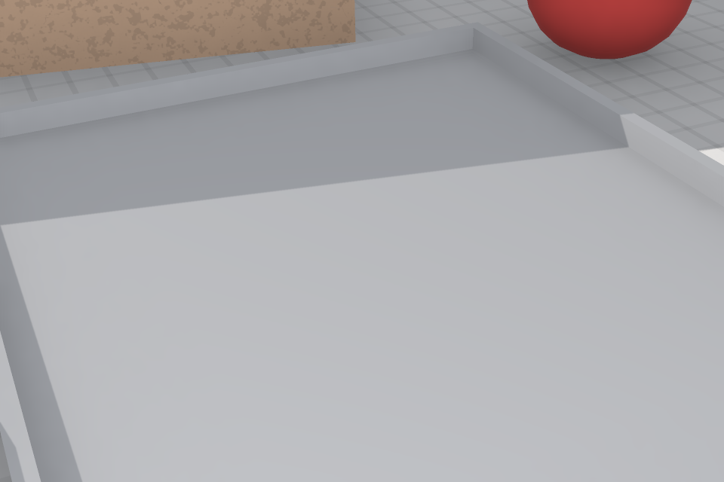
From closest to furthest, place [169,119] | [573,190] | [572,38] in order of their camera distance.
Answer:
[573,190] → [169,119] → [572,38]

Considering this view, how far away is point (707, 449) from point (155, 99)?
21.6 centimetres

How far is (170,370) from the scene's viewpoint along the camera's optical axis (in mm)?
224

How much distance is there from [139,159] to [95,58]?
3.54 inches

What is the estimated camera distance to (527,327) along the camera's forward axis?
9.26 inches

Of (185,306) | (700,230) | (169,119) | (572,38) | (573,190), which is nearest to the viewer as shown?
(185,306)

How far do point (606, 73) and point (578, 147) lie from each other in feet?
0.230

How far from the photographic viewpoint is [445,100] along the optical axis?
0.347 m

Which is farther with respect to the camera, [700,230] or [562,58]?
[562,58]

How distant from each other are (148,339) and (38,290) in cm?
3.7

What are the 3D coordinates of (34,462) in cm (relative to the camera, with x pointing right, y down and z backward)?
(-6.0, 4.0, -18.8)

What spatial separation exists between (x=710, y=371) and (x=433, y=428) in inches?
2.45

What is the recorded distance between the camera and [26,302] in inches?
9.75

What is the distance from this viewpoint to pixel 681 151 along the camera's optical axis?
0.959 ft

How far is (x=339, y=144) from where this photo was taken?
12.57 inches

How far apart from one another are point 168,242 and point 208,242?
1.1cm

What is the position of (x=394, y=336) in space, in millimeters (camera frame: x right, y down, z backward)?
(7, 21, -233)

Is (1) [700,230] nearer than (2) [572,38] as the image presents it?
Yes

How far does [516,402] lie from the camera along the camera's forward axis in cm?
21.3

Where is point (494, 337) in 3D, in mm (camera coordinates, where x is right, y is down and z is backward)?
(30, 22, -232)

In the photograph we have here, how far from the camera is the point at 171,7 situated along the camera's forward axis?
382mm

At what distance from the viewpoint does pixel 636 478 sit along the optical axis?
0.634 feet
